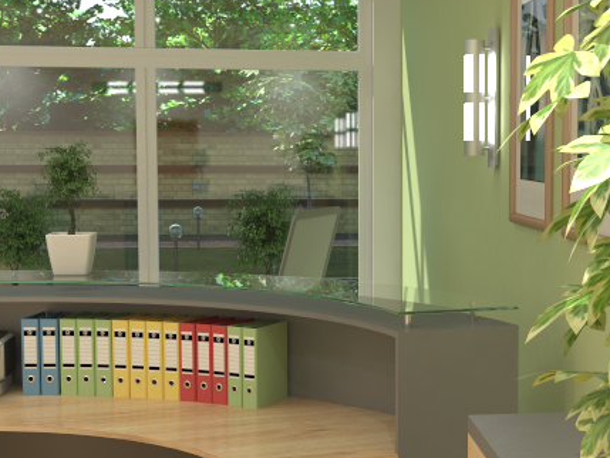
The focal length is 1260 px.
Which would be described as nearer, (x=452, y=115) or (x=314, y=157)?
(x=452, y=115)

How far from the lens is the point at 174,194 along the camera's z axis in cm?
944

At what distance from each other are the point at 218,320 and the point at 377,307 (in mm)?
996

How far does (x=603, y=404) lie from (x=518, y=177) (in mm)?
3157

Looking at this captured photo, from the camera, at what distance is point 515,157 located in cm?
485

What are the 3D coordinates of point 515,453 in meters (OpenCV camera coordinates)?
(0.44, 0.47, 2.62)

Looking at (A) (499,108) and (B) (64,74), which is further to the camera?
(B) (64,74)

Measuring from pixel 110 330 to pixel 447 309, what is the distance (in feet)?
4.87

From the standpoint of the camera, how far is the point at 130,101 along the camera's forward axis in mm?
9396

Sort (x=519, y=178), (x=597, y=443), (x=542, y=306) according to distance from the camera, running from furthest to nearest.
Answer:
(x=519, y=178)
(x=542, y=306)
(x=597, y=443)

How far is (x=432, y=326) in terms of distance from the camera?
12.5 ft

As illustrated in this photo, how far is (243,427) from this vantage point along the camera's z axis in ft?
13.6

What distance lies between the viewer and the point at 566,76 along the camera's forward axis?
1.56 metres

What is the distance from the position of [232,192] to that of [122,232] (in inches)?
33.2

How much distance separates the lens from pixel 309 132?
944 cm

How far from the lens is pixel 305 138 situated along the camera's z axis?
31.0ft

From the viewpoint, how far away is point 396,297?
4.06 metres

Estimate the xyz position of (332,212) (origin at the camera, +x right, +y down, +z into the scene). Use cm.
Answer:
(16, -9, 738)

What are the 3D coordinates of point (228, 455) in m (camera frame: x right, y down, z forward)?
(-0.22, 0.67, 3.77)

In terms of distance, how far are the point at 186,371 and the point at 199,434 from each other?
0.56 m

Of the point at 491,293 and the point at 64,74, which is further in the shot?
the point at 64,74

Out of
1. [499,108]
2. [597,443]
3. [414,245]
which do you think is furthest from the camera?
[414,245]

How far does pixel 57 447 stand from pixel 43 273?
68 cm
